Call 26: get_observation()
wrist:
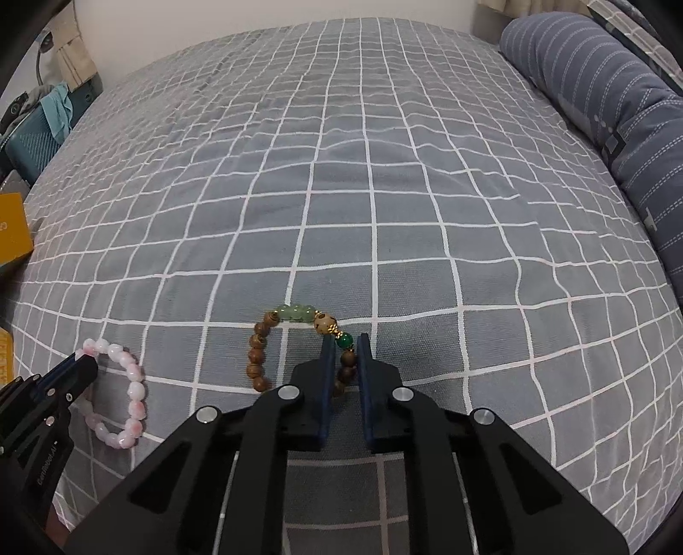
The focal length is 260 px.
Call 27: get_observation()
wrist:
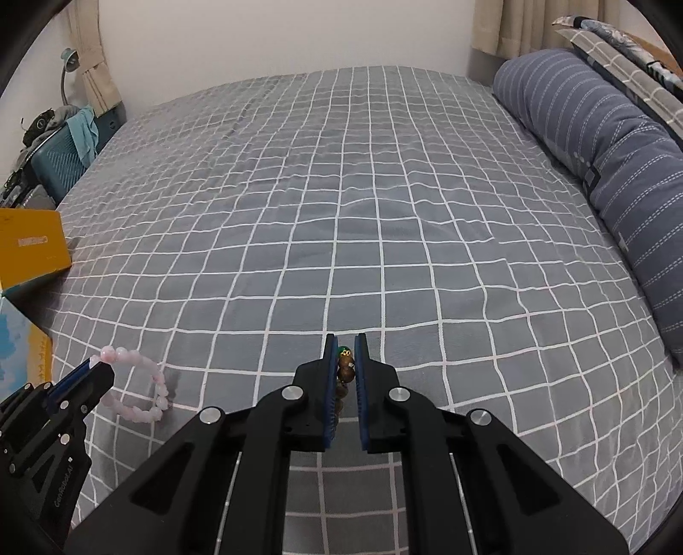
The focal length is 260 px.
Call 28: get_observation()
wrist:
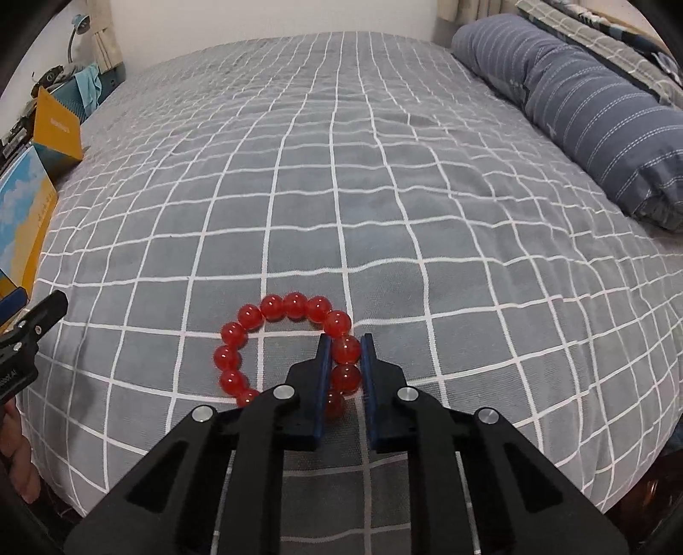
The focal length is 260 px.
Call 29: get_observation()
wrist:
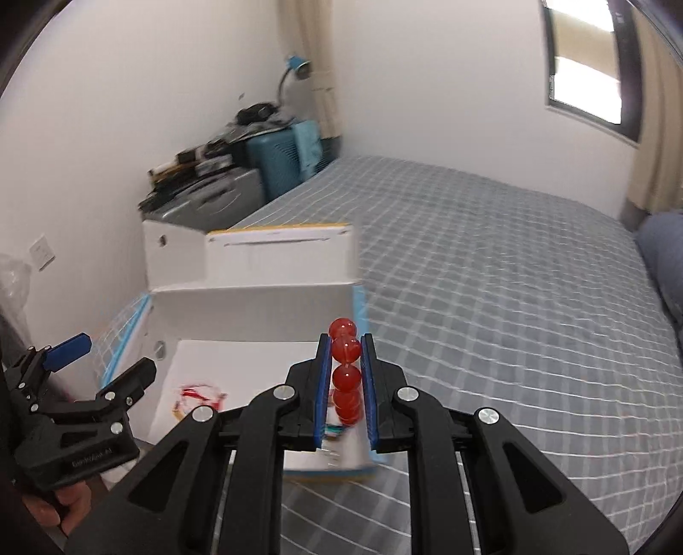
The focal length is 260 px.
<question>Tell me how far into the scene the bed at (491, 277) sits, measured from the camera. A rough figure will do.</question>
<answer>roughly 548 millimeters</answer>
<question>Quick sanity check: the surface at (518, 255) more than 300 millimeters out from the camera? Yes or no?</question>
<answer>yes</answer>
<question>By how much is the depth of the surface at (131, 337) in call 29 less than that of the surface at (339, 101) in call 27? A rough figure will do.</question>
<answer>283 millimeters</answer>
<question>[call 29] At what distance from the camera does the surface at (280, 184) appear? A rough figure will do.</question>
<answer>roughly 998 millimeters</answer>
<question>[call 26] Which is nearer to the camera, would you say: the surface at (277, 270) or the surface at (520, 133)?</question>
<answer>the surface at (277, 270)</answer>
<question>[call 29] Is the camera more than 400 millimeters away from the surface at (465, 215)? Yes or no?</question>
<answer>yes</answer>
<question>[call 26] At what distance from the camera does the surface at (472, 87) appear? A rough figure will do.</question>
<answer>roughly 347 millimeters</answer>
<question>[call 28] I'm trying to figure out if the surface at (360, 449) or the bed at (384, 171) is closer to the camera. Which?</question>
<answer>the surface at (360, 449)</answer>
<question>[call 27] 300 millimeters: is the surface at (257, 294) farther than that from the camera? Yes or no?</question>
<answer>no</answer>
